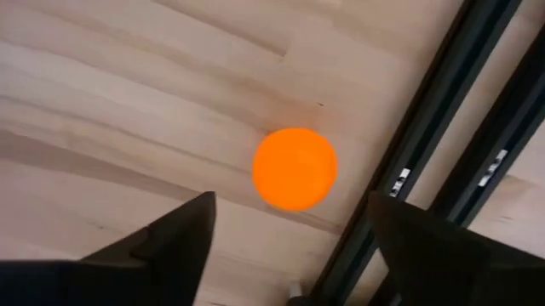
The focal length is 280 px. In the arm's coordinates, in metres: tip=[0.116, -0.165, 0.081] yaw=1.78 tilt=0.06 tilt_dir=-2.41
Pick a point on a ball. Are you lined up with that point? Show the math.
Ball: at (295, 168)
Where the gripper would land: (291, 158)
Gap right in the image ≈ 0.002 m
Gap up in the image ≈ -0.006 m
Image right, in the arm's axes = (cos(yaw), sin(yaw)) = (cos(1.78), sin(1.78)) = (-0.208, 0.978)
Image up, in the arm's axes = (-sin(yaw), cos(yaw)) = (-0.978, -0.208)
Move = gap right · image right + gap up · image up = 0.002 · (-0.208, 0.978) + (-0.006) · (-0.978, -0.208) = (0.005, 0.003) m
New position = tip + move = (0.116, -0.165) + (0.005, 0.003) = (0.121, -0.162) m
Length of the move = √(0.005² + 0.003²) = 0.006 m
Lined up (within 0.02 m)? 0.006 < 0.02, so yes
